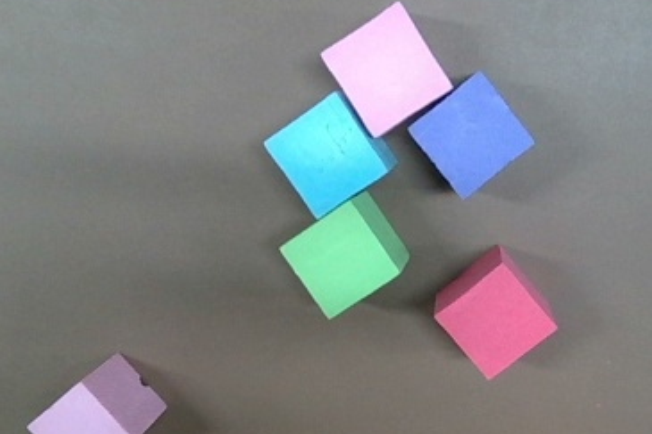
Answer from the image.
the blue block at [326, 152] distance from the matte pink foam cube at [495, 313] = 0.15 meters
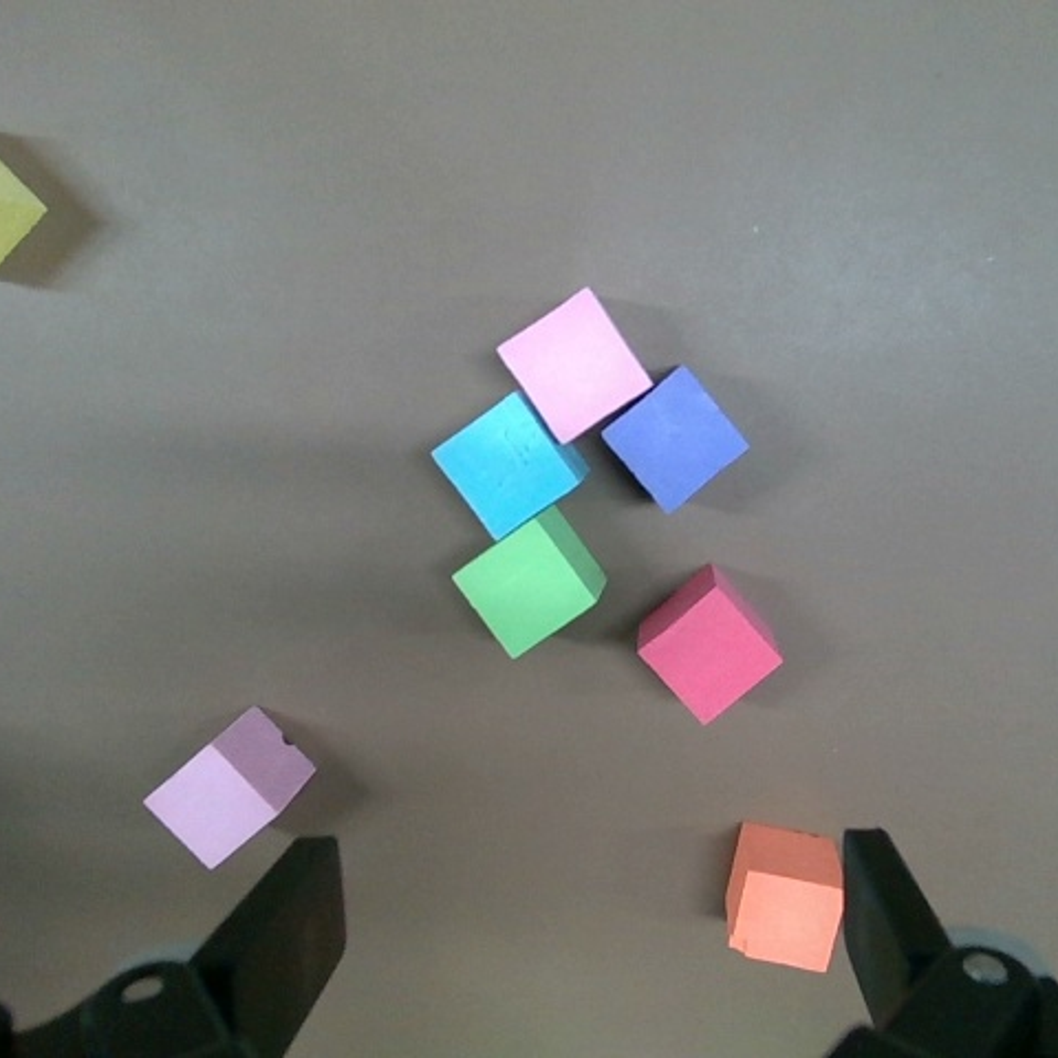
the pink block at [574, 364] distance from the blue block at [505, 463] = 0.07 meters
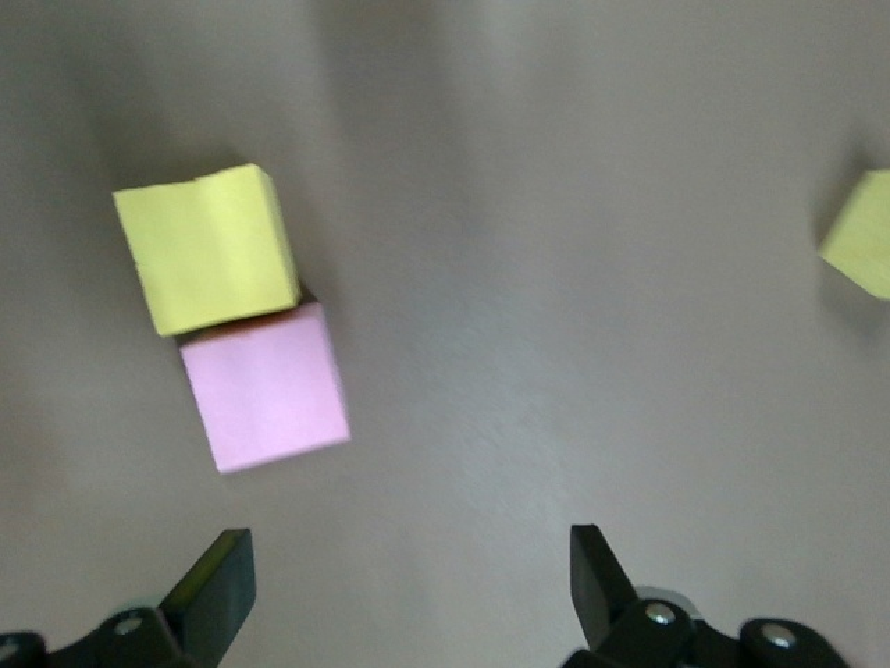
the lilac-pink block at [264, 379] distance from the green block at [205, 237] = 0.07 meters
